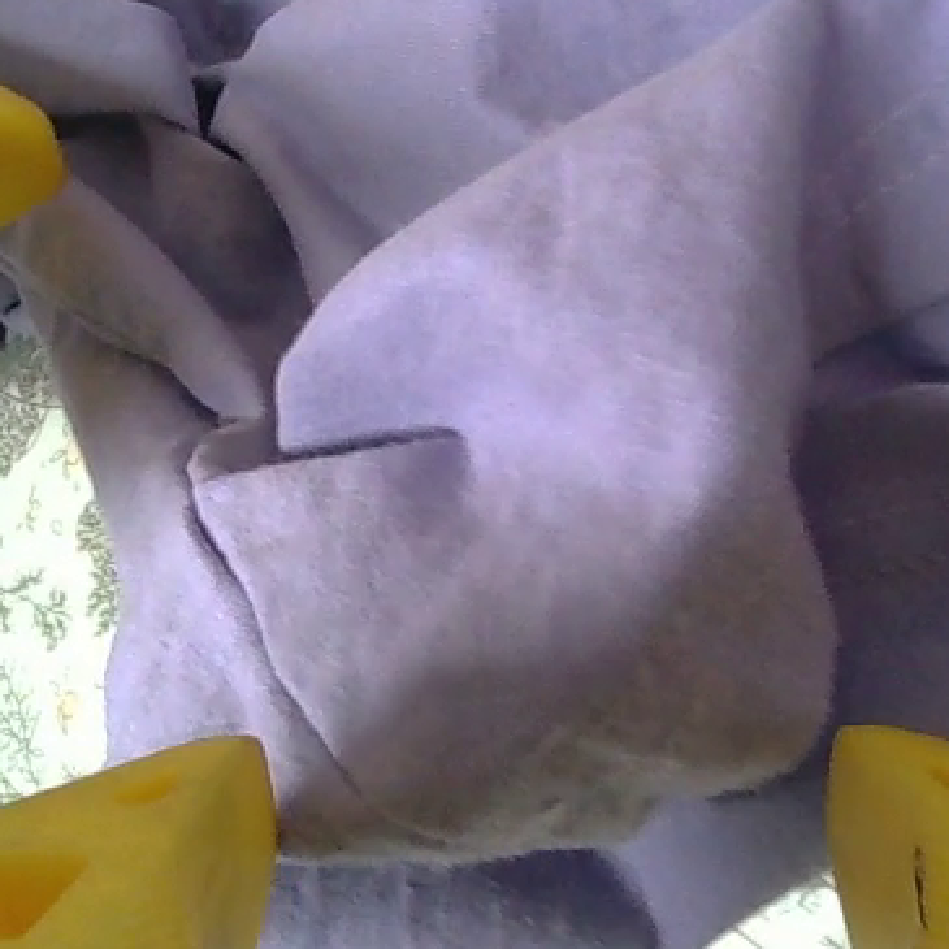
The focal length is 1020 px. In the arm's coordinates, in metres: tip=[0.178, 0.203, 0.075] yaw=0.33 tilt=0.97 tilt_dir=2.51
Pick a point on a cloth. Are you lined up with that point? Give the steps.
Cloth: pixel (690, 274)
Spot straight below the gripper: (556, 778)
Gap right in the picture ≈ 0.018 m
Gap up in the picture ≈ 0.046 m
Picture right, in the arm's axes = (cos(yaw), sin(yaw)) = (cos(0.33), sin(0.33)) = (0.946, 0.324)
Picture up, in the arm's axes = (-sin(yaw), cos(yaw)) = (-0.324, 0.946)
Move = gap right × picture right + gap up × picture up = 0.018 × (0.946, 0.324) + 0.046 × (-0.324, 0.946) = (0.002, 0.049) m
Target = tip + move = (0.178, 0.203) + (0.002, 0.049) = (0.180, 0.252) m
Distance to move = √(0.002² + 0.049²) = 0.049 m
Lined up (within 0.02 m)? 0.049 ≥ 0.02, so no
